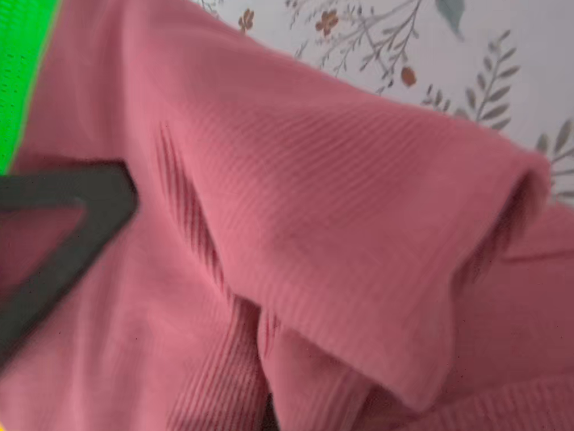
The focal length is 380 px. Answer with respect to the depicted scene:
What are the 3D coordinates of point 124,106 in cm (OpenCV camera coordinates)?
(-5.1, -3.2, 12.2)

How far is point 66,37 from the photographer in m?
0.128

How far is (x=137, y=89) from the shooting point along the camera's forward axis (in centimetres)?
11.5

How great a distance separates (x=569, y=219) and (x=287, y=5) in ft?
0.614

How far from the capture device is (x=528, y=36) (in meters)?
0.135

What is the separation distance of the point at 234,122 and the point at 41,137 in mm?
78

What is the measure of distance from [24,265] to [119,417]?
54 millimetres

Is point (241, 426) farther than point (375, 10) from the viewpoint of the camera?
No

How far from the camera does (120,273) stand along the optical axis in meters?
0.122

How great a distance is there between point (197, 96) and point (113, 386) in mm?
84

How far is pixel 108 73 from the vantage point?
0.407 feet

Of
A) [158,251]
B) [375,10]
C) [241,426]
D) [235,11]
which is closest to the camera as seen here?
[241,426]

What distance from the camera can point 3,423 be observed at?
12.9 centimetres

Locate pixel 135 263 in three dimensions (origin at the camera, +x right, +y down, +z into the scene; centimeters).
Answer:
(-4.6, 1.3, 12.0)

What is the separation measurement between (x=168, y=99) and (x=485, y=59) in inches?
4.83

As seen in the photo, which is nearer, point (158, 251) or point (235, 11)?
point (158, 251)

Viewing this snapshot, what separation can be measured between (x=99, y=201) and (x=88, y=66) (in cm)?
4.1

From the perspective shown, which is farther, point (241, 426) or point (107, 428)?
point (107, 428)

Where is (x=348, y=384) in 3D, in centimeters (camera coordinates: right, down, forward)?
(1.2, 2.8, 7.0)

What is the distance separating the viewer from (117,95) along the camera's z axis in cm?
12.3

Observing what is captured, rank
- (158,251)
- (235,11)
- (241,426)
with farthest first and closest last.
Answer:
1. (235,11)
2. (158,251)
3. (241,426)

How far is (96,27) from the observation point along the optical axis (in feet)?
0.410

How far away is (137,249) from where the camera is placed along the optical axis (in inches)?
4.75
